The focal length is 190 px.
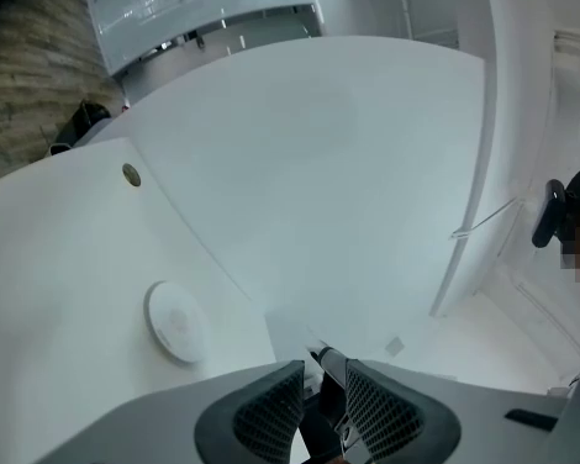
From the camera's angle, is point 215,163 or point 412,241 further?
point 412,241

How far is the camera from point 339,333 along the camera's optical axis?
1141mm

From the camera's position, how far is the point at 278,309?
84.6 centimetres

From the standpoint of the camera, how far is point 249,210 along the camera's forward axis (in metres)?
0.602

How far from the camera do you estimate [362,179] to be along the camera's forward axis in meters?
0.643

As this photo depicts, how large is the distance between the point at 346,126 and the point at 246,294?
0.718m

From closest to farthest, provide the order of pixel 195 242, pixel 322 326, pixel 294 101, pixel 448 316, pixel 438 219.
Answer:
pixel 294 101 < pixel 195 242 < pixel 438 219 < pixel 322 326 < pixel 448 316

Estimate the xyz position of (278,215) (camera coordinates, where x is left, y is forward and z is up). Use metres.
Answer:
(0.039, 0.635, 0.056)

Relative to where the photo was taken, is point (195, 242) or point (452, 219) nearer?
point (195, 242)

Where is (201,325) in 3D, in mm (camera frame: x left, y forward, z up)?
(200, 366, -193)

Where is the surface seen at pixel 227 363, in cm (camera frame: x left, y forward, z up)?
(16.0, 37.1, -29.9)

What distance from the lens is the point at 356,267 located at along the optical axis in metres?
0.852

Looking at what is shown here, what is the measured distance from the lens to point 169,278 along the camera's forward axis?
1.199ft

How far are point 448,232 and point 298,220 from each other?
1026mm

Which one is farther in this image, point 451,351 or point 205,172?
point 451,351

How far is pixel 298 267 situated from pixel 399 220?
0.520m

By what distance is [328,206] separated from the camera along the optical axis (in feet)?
2.177

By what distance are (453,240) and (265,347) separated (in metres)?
1.362

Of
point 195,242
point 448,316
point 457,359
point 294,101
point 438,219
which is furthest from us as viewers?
point 448,316

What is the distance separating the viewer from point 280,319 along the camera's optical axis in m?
0.886

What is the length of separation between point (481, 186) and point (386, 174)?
75.0 centimetres

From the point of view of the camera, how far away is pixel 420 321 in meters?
1.610

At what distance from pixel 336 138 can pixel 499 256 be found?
238.6 centimetres
